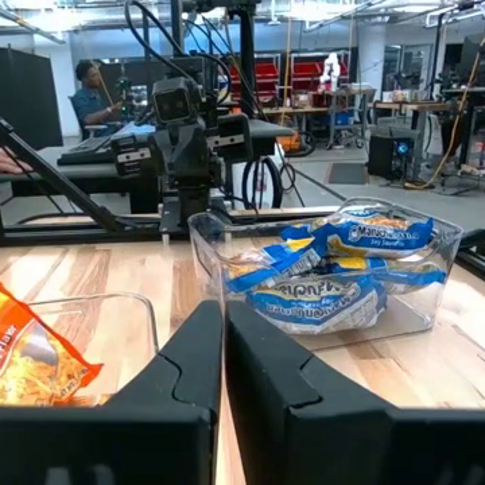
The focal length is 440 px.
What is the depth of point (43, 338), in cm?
30.4
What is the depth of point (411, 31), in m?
4.85
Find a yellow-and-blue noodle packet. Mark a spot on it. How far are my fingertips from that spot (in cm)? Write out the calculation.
Where the fingertips would meet: pixel (224, 317), depth ≈ 10.9 cm
Yellow-and-blue noodle packet: pixel (311, 305), depth ≈ 42.5 cm
Forward = object depth - fingertip depth = 42.5 - 10.9 = 31.6 cm
Right of the fingertips ≈ 11.6 cm
Down from the fingertips ≈ 4.2 cm
Total distance = sqrt(forward^2 + right^2 + down^2) = sqrt(31.6^2 + 11.6^2 + 4.2^2) = 33.9 cm
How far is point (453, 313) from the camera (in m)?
0.50
